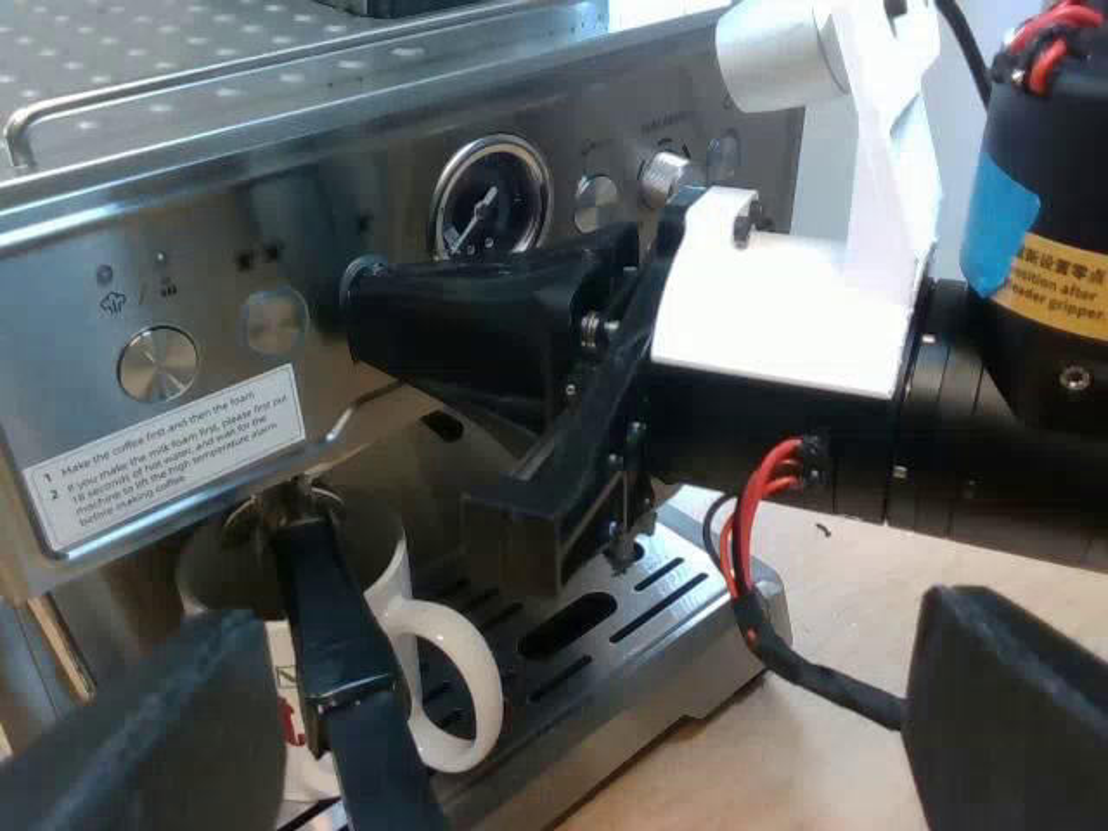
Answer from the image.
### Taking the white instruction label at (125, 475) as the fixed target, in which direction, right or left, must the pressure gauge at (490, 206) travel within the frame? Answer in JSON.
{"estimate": "left"}

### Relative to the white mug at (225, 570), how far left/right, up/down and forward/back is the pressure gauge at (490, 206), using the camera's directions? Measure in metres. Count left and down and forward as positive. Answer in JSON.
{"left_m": -0.098, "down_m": -0.114, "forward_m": -0.064}

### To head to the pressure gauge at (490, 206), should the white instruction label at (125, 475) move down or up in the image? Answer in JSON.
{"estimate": "up"}

